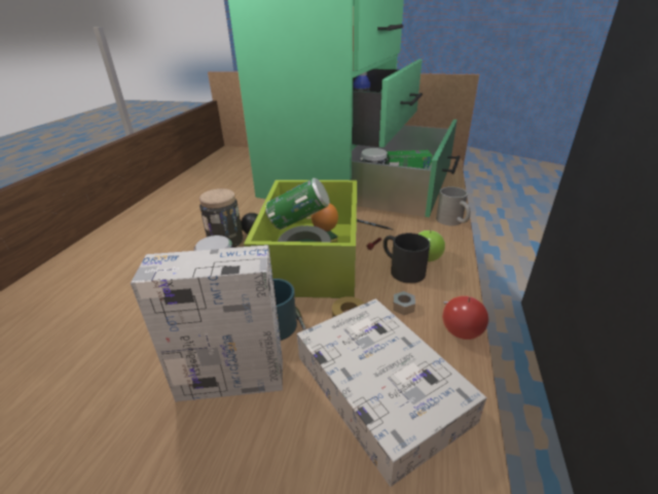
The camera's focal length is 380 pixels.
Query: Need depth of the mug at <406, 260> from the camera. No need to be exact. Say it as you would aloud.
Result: Seventy-four centimetres
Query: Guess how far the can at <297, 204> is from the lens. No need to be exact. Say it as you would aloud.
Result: Seventy-six centimetres
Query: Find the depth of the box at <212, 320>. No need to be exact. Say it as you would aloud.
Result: Forty-seven centimetres
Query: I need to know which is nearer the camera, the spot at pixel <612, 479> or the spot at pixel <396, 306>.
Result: The spot at pixel <396, 306>
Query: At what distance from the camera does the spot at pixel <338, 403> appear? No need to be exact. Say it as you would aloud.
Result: Fifty-one centimetres
